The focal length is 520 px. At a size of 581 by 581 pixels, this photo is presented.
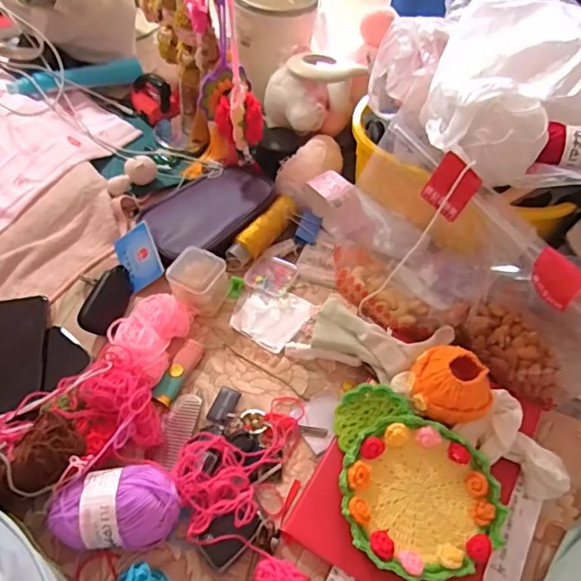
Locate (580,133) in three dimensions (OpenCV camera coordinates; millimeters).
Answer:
(281, -152, 522)

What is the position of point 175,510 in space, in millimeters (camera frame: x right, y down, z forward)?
(-106, 203, 472)

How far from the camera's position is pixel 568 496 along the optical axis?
0.549m

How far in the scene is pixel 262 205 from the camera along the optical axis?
675 mm

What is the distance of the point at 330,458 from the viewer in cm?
52.3

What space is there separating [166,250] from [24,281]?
0.615ft

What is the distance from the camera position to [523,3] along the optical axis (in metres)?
0.510

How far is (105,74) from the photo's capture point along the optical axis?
865mm

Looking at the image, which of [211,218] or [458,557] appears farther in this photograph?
[211,218]

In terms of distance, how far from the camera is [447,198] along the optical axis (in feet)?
1.595

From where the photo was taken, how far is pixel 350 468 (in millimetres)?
501

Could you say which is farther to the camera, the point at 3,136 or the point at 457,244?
the point at 3,136

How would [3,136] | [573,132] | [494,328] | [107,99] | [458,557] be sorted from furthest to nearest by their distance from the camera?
[107,99] → [3,136] → [494,328] → [573,132] → [458,557]

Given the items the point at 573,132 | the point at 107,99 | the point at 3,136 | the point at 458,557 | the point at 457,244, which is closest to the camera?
the point at 458,557

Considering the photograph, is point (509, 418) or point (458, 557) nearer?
point (458, 557)

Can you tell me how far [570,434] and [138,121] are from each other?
76.2cm

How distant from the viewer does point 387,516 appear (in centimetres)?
49.7

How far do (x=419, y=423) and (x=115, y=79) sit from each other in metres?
0.744

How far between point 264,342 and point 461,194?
0.885 feet

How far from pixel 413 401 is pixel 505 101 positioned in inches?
11.56

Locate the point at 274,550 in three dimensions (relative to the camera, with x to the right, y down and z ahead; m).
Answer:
(-0.016, 0.248, 0.492)

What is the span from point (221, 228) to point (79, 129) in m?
0.312

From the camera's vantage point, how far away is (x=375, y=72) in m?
0.584
